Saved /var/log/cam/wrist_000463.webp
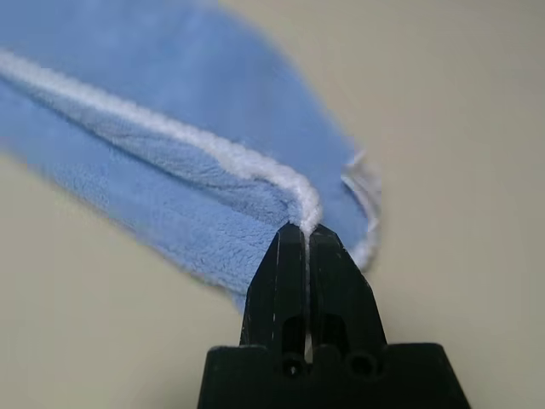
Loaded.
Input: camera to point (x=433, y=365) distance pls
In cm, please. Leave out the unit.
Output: 6.4
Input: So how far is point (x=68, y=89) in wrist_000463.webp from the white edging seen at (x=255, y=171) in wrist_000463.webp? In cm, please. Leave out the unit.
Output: 11.1
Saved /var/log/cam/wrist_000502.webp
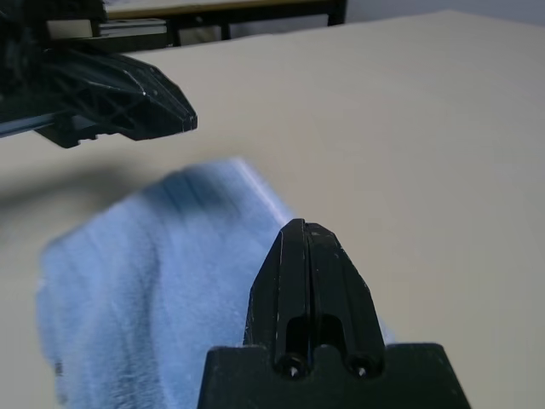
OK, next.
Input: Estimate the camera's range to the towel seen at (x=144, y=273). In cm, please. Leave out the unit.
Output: 17.3
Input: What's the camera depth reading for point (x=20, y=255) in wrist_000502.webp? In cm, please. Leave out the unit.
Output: 20.7
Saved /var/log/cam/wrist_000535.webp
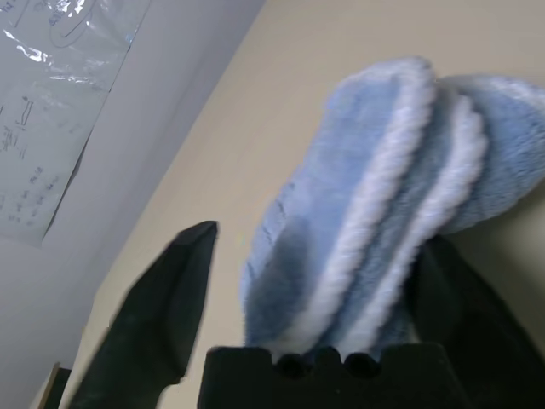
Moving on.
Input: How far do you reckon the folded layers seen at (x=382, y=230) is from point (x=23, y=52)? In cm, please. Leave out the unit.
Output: 90.2
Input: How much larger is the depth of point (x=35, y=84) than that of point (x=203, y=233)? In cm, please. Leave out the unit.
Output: 64.2
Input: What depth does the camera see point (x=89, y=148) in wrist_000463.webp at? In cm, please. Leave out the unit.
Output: 16.5
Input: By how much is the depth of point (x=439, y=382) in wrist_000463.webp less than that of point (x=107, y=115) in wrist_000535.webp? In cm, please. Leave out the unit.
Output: 74.9
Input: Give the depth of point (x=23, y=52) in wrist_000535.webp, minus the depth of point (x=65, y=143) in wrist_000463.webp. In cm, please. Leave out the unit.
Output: 55.1
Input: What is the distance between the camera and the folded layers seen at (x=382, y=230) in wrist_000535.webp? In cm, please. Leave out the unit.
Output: 10.5
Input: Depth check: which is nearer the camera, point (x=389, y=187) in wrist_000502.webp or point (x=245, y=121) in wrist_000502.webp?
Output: point (x=389, y=187) in wrist_000502.webp
